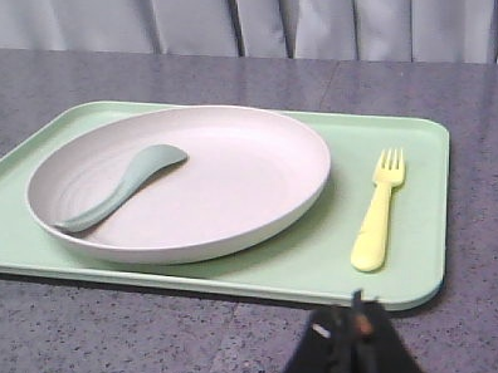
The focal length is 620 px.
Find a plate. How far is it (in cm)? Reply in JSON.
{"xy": [255, 171], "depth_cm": 52.6}
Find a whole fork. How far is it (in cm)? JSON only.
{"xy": [389, 171], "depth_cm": 51.7}
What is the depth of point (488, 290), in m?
0.392
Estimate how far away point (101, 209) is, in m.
0.464
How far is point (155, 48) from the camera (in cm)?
82.2
